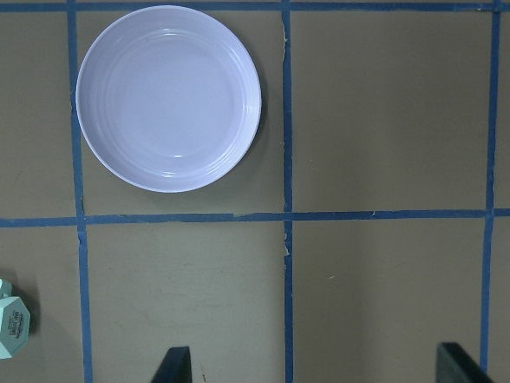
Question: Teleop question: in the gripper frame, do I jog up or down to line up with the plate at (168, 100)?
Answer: up

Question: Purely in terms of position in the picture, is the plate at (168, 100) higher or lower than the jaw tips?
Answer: higher

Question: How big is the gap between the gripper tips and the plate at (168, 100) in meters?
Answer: 0.381

